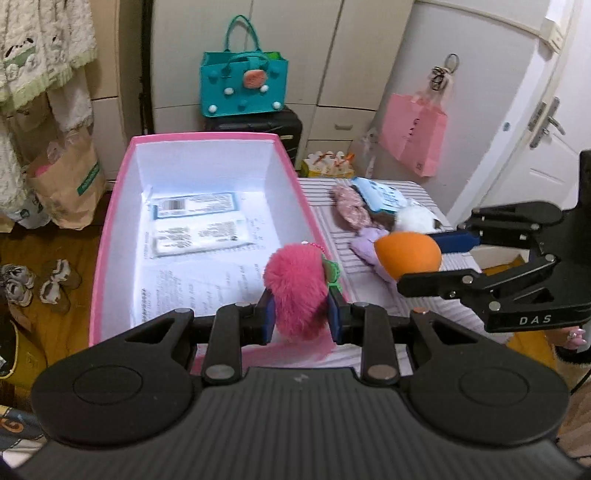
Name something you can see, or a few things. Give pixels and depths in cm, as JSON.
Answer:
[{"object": "blue packet", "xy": [381, 194], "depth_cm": 46.2}, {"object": "white plush", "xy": [414, 220], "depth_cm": 40.1}, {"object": "pink box", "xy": [111, 222], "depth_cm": 22.1}, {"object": "striped table", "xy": [369, 292], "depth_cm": 36.4}, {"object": "purple plush", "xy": [366, 242], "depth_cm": 39.6}]

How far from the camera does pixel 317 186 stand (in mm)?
499

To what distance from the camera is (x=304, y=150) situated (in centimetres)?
134.0

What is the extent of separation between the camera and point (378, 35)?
959 mm

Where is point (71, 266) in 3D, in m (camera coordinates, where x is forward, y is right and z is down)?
(0.876, -0.969, 0.160)

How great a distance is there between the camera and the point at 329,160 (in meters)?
1.374

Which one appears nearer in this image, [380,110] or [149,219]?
[149,219]

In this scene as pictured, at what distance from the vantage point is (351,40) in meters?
0.956

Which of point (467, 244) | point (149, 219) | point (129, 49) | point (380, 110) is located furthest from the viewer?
point (380, 110)

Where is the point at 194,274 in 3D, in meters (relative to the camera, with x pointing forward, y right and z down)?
(0.321, -0.128, 0.057)

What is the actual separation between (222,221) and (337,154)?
1138 mm

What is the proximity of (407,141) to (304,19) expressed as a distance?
25.20 inches

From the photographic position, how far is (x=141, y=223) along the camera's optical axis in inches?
13.57

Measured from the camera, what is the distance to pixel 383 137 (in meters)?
1.138

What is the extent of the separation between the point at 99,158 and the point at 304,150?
1.025 m

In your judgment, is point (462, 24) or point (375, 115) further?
point (375, 115)

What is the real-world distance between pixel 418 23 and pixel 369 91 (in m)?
0.435

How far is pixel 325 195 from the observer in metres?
0.487
